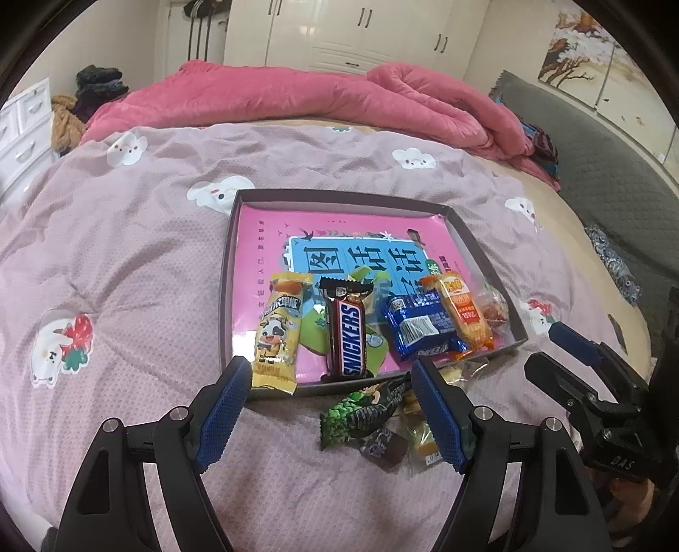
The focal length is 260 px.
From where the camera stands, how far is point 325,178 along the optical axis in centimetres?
36.4

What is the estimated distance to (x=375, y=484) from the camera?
6.04 inches

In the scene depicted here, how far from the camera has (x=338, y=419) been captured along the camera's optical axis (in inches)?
5.84

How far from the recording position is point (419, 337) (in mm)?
203

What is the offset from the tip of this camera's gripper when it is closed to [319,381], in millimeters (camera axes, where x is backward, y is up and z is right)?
(-64, -35, -11)

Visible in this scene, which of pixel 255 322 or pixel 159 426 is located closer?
pixel 159 426

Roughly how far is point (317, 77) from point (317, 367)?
734 mm

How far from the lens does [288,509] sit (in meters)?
0.131

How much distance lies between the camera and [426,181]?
15.53 inches

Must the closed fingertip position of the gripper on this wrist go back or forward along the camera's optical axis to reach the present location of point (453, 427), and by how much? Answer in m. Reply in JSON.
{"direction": "back", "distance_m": 0.062}

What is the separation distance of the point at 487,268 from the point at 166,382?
1.187 ft

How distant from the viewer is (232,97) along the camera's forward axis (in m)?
0.466

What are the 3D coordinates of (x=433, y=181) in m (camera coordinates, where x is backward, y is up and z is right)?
(-0.398, 0.187, 0.170)

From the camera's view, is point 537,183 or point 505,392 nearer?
point 505,392

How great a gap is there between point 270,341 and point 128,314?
0.488ft

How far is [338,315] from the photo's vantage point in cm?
18.9

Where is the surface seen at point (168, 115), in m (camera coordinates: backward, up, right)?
(-0.398, 0.391, -0.370)

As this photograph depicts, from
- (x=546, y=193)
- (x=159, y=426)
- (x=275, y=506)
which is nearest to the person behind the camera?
(x=159, y=426)

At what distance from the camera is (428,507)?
14.1 cm

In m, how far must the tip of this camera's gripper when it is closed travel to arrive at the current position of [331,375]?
0.062

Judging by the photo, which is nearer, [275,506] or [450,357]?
[275,506]

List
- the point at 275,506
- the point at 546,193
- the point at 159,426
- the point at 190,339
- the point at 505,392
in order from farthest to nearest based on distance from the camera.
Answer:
the point at 546,193, the point at 505,392, the point at 190,339, the point at 275,506, the point at 159,426

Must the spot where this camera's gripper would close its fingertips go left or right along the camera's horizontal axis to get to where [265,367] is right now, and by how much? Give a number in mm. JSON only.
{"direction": "left", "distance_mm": 45}

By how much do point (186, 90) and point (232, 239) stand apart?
0.602 meters

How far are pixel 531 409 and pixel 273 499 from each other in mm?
266

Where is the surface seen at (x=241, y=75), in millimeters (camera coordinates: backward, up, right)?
(-530, 621, -268)

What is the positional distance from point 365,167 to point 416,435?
0.390 m
